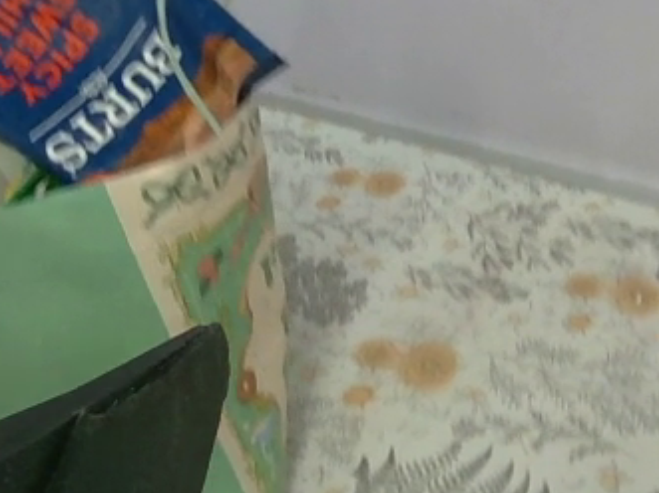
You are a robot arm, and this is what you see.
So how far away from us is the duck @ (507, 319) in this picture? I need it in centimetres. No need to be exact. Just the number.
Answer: Duck not found
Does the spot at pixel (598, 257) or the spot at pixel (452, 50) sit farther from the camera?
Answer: spot at pixel (452, 50)
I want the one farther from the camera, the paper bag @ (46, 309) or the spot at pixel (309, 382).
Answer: spot at pixel (309, 382)
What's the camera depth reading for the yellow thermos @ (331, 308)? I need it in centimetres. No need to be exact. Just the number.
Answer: Not in frame
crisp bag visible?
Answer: Yes
